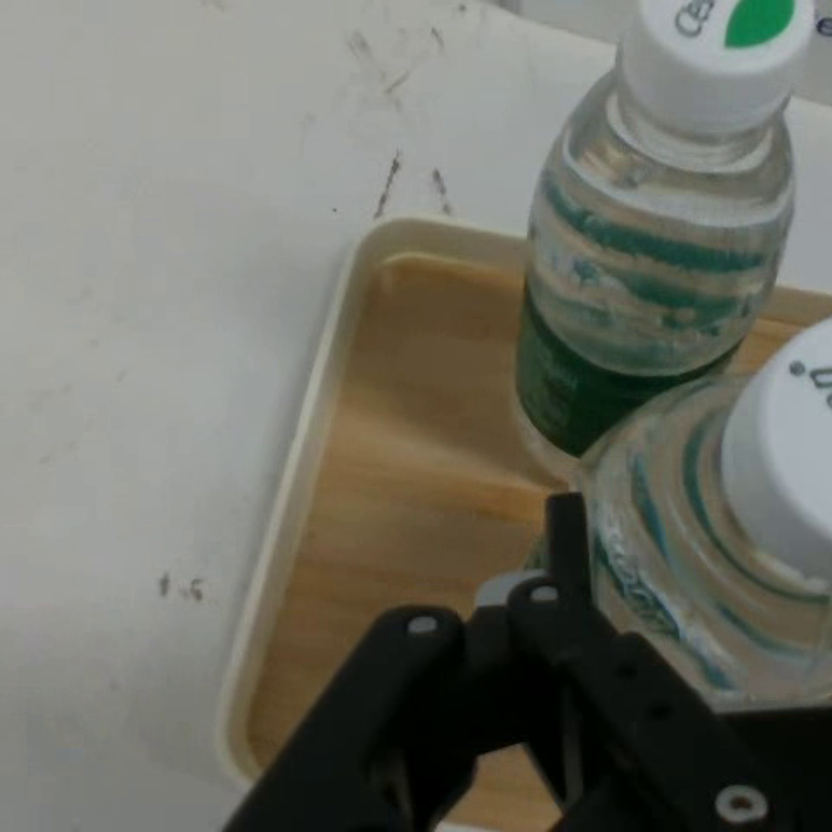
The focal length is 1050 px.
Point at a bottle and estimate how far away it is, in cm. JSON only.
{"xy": [664, 191], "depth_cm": 20.3}
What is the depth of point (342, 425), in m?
0.344
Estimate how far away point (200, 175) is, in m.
0.374
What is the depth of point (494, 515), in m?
0.338
